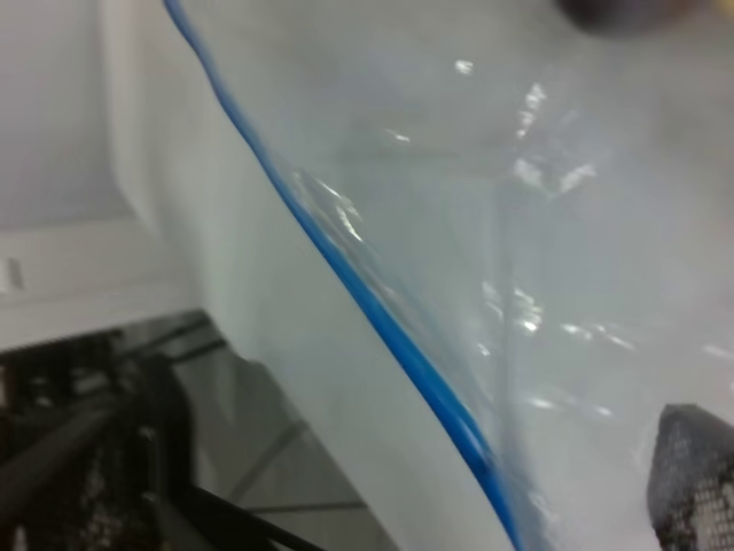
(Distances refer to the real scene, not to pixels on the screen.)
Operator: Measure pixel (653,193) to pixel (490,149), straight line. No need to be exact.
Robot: 7 centimetres
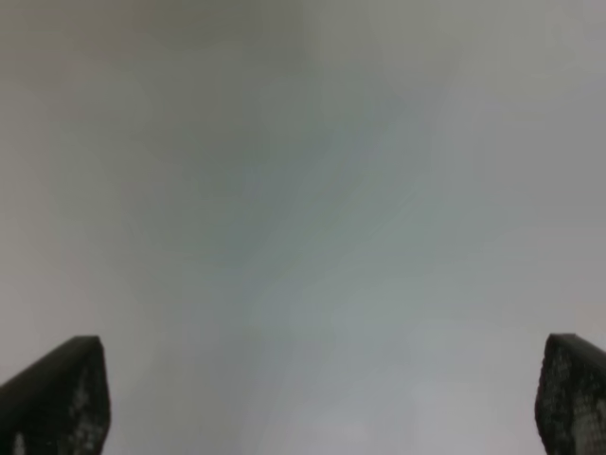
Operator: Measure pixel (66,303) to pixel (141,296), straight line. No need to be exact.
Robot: 3 centimetres
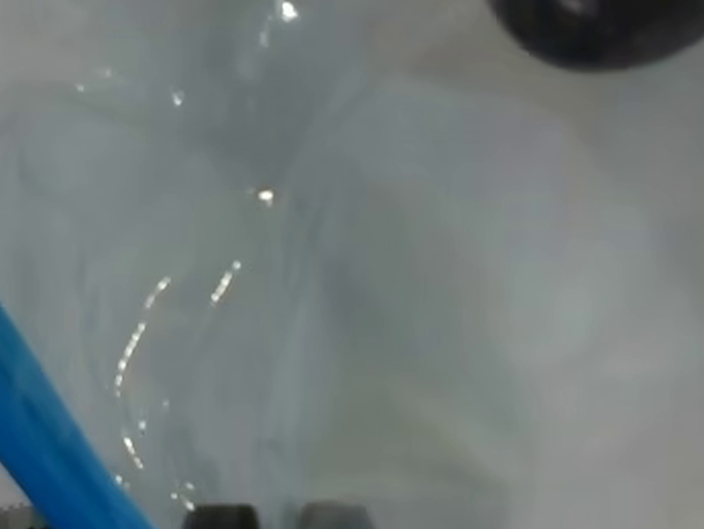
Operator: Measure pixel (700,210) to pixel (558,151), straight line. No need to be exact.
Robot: 4 centimetres
